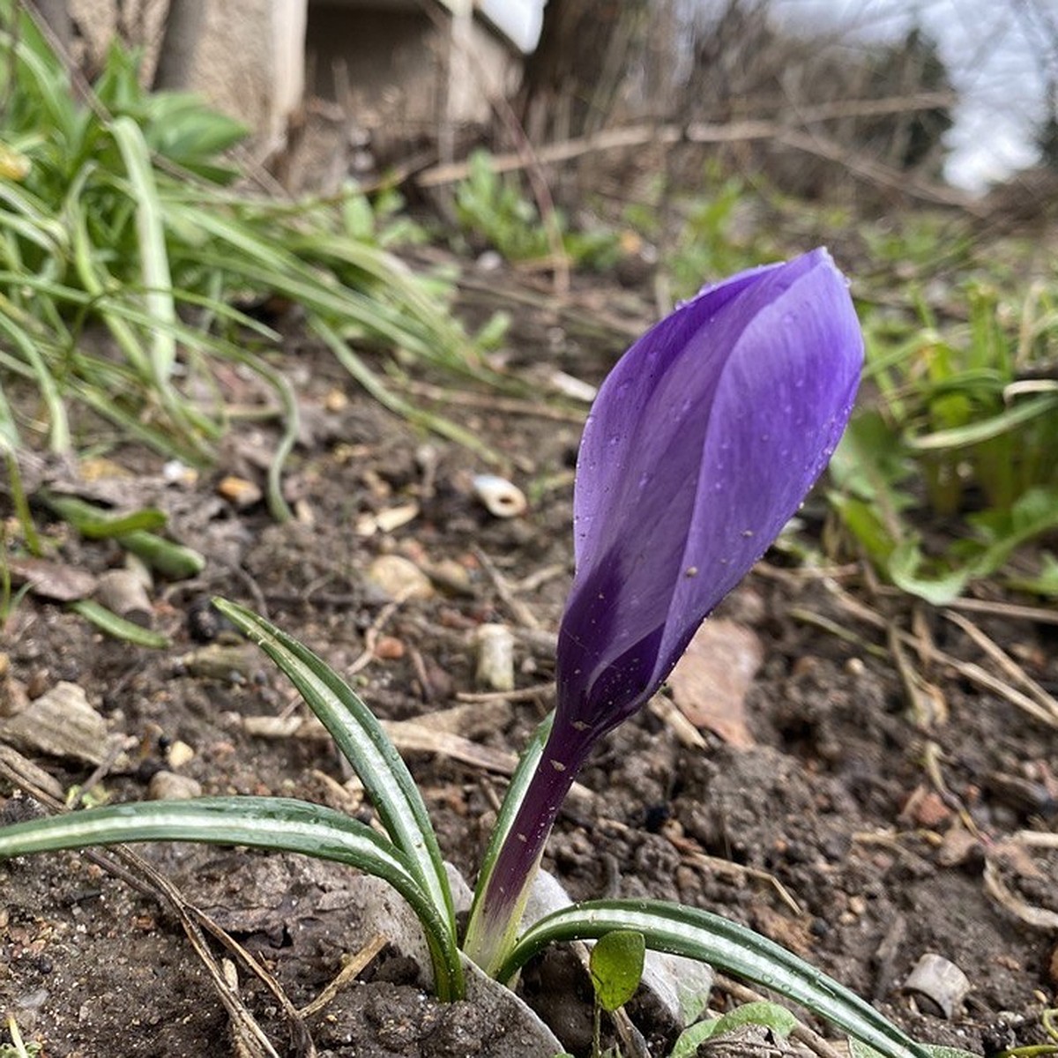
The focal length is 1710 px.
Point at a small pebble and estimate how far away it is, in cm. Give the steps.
Location: (398, 577)
Edge pixels: (368, 566), (433, 592)
Apparent size = √((433 − 368)² + (592 − 566)²) = 70 px
True size ≈ 1.4 cm
Distance from the camera = focal length × true size / apparent size = 1710 × 1.4 / 70 = 34.2 cm
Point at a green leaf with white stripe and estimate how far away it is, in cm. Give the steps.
Location: (360, 751)
Edge pixels: (223, 599), (455, 932)
Apparent size = √((455 − 223)² + (932 − 599)²) = 406 px
True size ≈ 5.6 cm
Distance from the camera = focal length × true size / apparent size = 1710 × 5.6 / 406 = 23.6 cm
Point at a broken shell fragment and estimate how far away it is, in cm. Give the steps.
Location: (495, 657)
Edge pixels: (493, 624), (497, 689)
Apparent size = √((497 − 493)² + (689 − 624)²) = 65 px
True size ≈ 1.2 cm
Distance from the camera = focal length × true size / apparent size = 1710 × 1.2 / 65 = 31.6 cm
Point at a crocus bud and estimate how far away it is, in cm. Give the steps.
Location: (678, 509)
Edge pixels: (466, 948), (815, 249)
Apparent size = √((815 − 466)² + (948 − 249)²) = 781 px
True size ≈ 9.6 cm
Distance from the camera = focal length × true size / apparent size = 1710 × 9.6 / 781 = 21.0 cm
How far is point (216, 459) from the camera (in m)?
0.366
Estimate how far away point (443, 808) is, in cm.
27.7
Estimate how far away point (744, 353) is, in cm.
20.1
